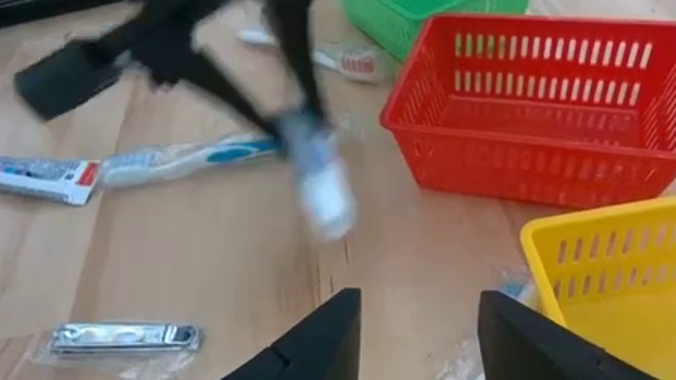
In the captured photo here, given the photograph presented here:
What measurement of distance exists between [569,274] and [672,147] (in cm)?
8.8

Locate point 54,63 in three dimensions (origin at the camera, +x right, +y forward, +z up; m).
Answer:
(-0.114, 0.212, 0.051)

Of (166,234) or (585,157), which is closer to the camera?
(585,157)

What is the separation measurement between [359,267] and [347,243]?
18 millimetres

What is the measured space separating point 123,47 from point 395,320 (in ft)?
0.575

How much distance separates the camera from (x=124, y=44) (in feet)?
0.738

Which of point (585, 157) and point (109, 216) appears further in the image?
point (109, 216)

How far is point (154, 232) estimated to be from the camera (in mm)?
312

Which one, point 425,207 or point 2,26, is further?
point 2,26

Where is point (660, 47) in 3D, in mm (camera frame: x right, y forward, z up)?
(178, 257, 79)

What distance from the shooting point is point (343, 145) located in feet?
1.088

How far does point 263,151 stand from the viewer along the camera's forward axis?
0.337 meters

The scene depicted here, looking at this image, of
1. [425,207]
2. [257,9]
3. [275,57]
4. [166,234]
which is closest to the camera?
[425,207]

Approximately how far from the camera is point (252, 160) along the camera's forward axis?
1.114 feet

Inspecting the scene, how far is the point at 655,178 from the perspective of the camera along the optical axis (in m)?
0.204

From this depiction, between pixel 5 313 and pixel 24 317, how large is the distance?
0.014m

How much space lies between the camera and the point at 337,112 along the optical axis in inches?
14.07

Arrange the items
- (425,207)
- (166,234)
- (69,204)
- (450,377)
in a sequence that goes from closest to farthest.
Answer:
(450,377) → (425,207) → (166,234) → (69,204)

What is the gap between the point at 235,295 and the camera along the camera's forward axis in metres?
0.266

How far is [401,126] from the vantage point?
0.245 meters

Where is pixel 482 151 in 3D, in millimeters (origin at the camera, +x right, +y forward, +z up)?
(71, 236, 19)

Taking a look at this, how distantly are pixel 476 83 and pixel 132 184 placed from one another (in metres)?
0.242

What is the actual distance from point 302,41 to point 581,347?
203 millimetres
